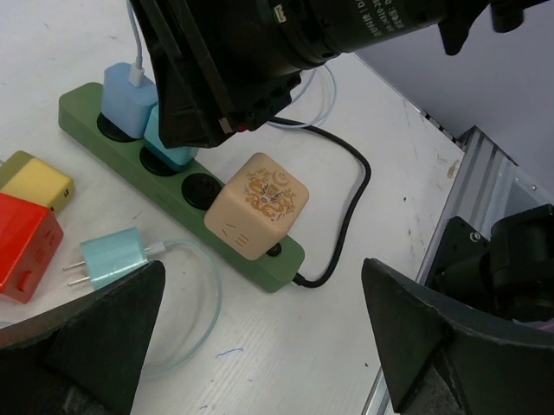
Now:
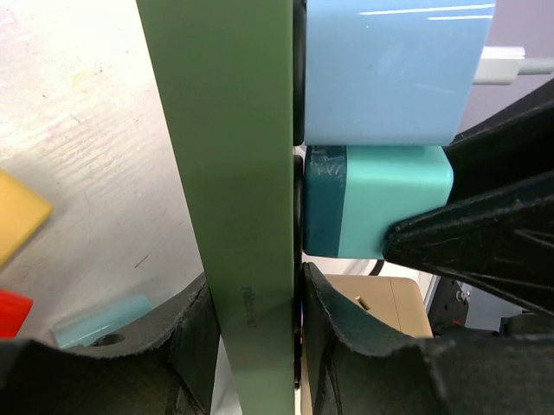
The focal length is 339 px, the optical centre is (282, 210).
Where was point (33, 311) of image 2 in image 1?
[71, 243]
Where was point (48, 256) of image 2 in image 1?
[78, 213]
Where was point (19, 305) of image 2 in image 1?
[42, 209]
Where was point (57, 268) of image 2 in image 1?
[83, 220]
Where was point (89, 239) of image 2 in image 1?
[102, 203]
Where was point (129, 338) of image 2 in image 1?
on the gripper
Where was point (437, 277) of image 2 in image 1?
[444, 223]
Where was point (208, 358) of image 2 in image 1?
on the gripper
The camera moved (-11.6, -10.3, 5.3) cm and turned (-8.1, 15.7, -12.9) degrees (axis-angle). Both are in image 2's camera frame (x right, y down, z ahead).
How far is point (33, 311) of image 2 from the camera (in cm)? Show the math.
In image 1: (71, 243)
Lens distortion: small
With the camera's turn undone = (71, 243) rotated by (8.1, -15.7, 12.9) degrees = (-88, 124)
Parallax in y = 124 - 311 = -187 px
Pixels from centre = 124 - 210 = -86 px
Depth = (focal length * move down - pixels from centre * move ahead) / parallax = (339 * (-10.3) - (-86) * 5.3) / (-187) = (-3491.7 - (-455.8)) / (-187) = -3035.9 / (-187) = 16.2 cm
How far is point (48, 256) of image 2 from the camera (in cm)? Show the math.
In image 1: (78, 213)
Lens distortion: small
With the camera's turn undone = (78, 213) rotated by (8.1, -15.7, 12.9) degrees = (-72, 89)
Parallax in y = 89 - 256 = -167 px
Pixels from centre = 89 - 210 = -121 px
Depth = (focal length * move down - pixels from centre * move ahead) / parallax = (339 * (-10.3) - (-121) * 5.3) / (-167) = (-3491.7 - (-641.3)) / (-167) = -2850.4 / (-167) = 17.1 cm
